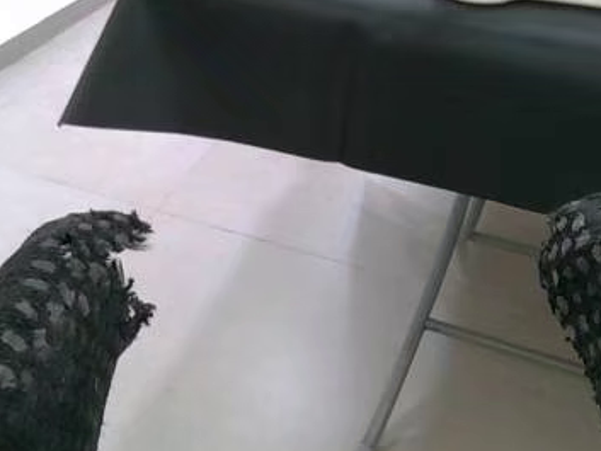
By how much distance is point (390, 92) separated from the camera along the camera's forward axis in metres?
0.421

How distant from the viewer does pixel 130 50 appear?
1.520ft

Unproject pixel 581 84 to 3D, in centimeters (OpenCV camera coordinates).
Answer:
(15.5, -7.8, 38.0)

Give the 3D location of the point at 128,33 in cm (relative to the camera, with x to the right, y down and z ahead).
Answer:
(-11.6, -13.1, 45.8)

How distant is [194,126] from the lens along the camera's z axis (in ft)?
1.584

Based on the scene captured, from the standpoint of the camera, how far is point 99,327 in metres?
0.083

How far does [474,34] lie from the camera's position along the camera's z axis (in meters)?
0.398

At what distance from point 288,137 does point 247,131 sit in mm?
30

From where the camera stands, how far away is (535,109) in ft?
1.292

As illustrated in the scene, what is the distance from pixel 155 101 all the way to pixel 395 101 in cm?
17.1

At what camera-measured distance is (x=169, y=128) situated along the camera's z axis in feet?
1.602

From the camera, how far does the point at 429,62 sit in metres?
0.402

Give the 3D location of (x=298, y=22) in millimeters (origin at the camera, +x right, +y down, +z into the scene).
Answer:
(-1, -127, 424)

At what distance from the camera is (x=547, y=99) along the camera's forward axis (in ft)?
1.274
